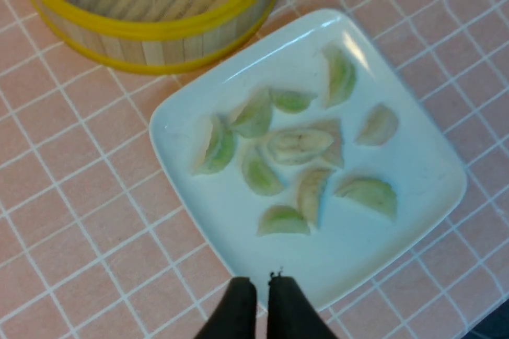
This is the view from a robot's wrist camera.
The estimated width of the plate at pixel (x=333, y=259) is 24.1 centimetres.
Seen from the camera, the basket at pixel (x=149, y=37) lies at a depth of 39.1 centimetres.
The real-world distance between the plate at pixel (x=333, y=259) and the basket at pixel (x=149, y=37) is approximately 24.7 centimetres.
